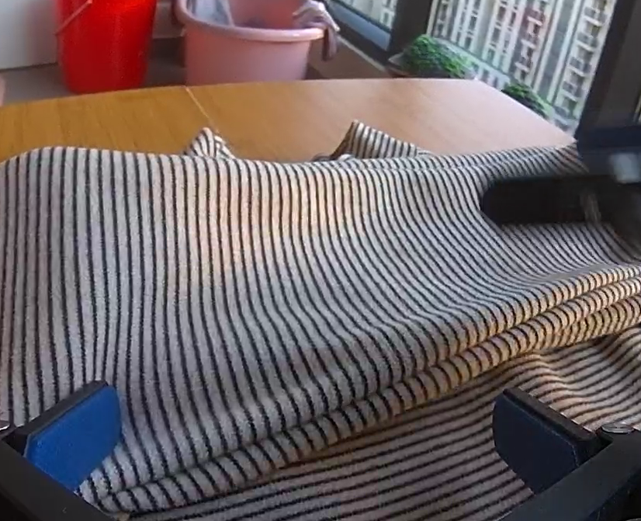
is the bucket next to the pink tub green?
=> no, the bucket next to the pink tub is red.
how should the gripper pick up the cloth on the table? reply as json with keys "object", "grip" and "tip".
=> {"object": "striped cloth", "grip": "gentle pinch on a raised fold", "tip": "lift slowly so it doesn't snag or drag across the table"}
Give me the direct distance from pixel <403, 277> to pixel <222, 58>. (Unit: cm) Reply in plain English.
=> Looks like 135.7 cm.
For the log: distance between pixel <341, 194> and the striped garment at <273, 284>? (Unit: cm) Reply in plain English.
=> 4.5 cm
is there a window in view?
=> yes, there's a window at the top right with buildings outside.
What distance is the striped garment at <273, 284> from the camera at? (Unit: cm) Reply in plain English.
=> That's 16.3 cm.
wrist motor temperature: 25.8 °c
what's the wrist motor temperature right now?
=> 25.8 °c
